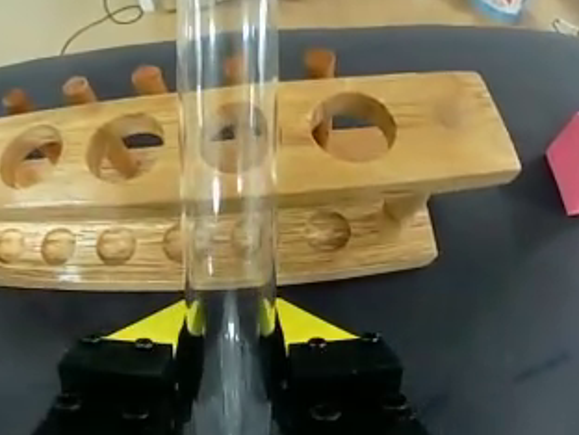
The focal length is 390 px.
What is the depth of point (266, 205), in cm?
8.8
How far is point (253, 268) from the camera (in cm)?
8.8
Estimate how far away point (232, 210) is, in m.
0.086
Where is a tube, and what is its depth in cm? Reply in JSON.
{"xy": [227, 43], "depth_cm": 8.5}
